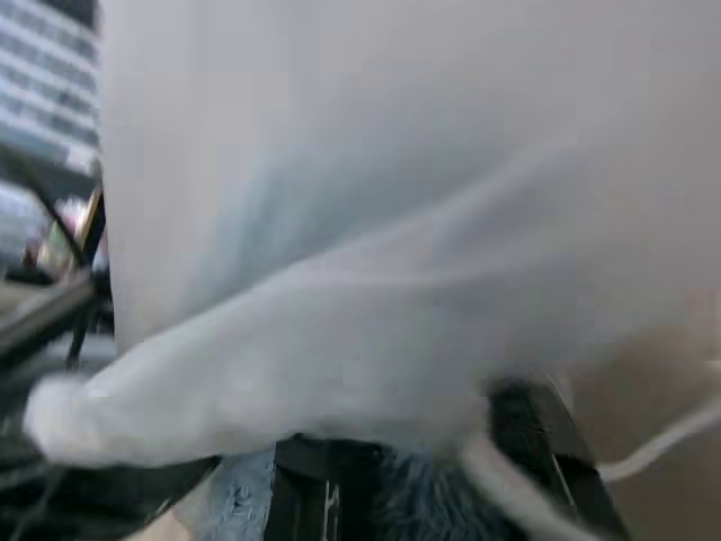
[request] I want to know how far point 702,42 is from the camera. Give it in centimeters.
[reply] Approximately 9.1 centimeters.
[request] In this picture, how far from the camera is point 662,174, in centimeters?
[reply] Approximately 9.8 centimeters.
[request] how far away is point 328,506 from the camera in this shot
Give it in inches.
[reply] Approximately 2.4 inches.
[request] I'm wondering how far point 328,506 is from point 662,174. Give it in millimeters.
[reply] Approximately 98 millimeters.
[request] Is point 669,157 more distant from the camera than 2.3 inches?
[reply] Yes.
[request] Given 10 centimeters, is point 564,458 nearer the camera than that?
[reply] Yes.
